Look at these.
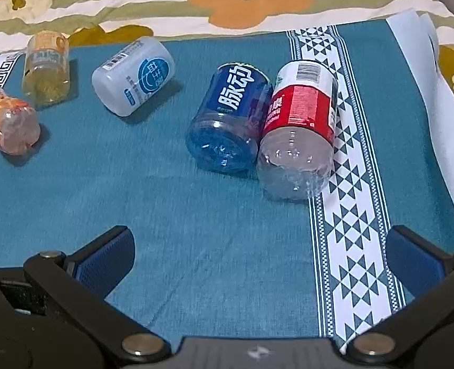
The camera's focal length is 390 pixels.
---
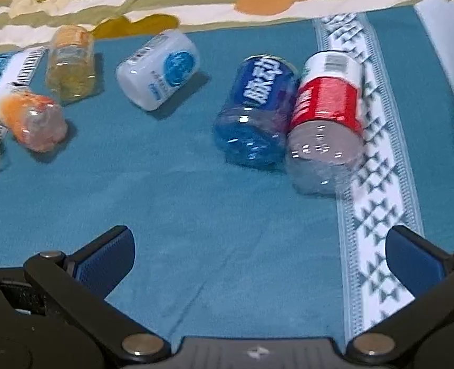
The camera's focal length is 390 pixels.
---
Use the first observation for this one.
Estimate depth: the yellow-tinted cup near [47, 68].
The yellow-tinted cup near [47, 68] sits about 40.3 centimetres away.
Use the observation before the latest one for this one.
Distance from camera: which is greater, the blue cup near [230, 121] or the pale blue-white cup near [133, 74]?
I think the pale blue-white cup.
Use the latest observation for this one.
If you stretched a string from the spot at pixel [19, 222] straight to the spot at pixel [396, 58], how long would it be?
45.5 centimetres or so.
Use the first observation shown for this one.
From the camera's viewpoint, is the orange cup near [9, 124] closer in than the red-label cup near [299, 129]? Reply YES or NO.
NO
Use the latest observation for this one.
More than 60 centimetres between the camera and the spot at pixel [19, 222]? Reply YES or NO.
NO
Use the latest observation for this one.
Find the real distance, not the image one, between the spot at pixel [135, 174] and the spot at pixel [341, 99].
The distance is about 20.8 centimetres.
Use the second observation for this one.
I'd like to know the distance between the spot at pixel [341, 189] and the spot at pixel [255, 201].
Roughly 7.6 centimetres in a straight line.
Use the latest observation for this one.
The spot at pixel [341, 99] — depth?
Roughly 31.6 centimetres from the viewpoint.
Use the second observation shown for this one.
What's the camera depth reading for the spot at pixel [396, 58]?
Depth: 40.7 centimetres.
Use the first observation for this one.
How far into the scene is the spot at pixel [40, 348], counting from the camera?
About 5.6 centimetres.
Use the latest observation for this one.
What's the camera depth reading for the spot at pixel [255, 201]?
34.9 centimetres, roughly.
